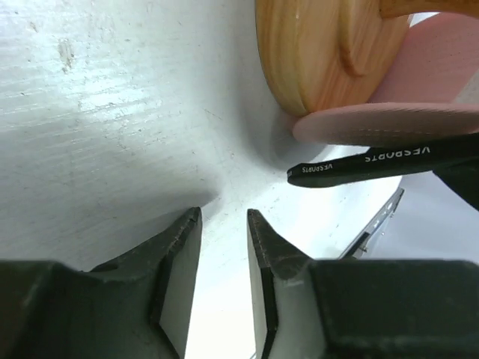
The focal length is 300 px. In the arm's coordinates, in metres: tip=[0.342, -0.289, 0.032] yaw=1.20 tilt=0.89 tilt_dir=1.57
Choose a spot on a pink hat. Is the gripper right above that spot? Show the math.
Pink hat: at (415, 106)
Going straight down, the gripper lands at: (207, 205)
Gap right in the image ≈ 0.045 m
Gap up in the image ≈ 0.059 m
Image right, in the arm's axes = (cos(yaw), sin(yaw)) = (cos(1.20), sin(1.20)) = (0.362, 0.932)
Image up, in the arm's axes = (-sin(yaw), cos(yaw)) = (-0.932, 0.362)
Move = gap right * image right + gap up * image up = 0.045 * (0.362, 0.932) + 0.059 * (-0.932, 0.362) = (-0.039, 0.063) m
Goal = tip + move = (0.342, -0.289) + (-0.039, 0.063) = (0.303, -0.226) m
Distance to move = sqrt((-0.039)^2 + 0.063^2) = 0.074 m
Lined up (within 0.02 m)? 0.074 >= 0.02, so no
